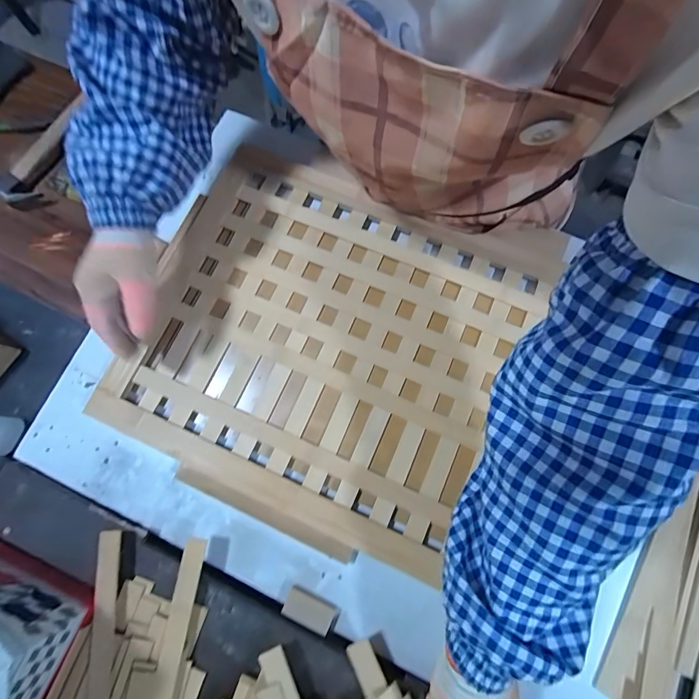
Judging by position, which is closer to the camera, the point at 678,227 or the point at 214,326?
the point at 678,227

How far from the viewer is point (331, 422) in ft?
1.42

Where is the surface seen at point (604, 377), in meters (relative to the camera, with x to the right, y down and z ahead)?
(0.127, 0.014, 0.188)

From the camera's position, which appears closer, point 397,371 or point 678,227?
point 678,227

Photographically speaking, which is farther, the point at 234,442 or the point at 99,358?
the point at 99,358

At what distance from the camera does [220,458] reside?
42.4cm

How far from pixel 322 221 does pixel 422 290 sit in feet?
0.52

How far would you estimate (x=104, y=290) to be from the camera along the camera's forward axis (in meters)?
0.35

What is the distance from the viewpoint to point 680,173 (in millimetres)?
157

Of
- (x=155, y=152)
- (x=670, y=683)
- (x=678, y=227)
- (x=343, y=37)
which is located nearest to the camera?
(x=678, y=227)

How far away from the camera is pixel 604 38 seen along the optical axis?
14.5 cm

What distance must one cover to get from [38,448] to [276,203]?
1.368 feet

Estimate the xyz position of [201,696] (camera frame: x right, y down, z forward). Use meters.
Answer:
(-0.144, 0.339, 0.369)

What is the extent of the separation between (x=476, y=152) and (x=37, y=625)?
0.50 m

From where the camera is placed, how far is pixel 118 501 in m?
0.44

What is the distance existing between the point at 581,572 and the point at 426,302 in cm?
30.1

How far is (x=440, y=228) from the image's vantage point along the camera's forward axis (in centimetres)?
47.2

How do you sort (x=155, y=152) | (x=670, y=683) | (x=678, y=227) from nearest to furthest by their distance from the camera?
(x=678, y=227) → (x=155, y=152) → (x=670, y=683)

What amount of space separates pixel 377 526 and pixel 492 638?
0.537ft

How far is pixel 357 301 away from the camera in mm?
463

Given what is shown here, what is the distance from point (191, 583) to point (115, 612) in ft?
0.26

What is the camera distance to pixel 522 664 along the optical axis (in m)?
0.25

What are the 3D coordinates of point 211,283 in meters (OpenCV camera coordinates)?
(-0.174, -0.083, 0.476)
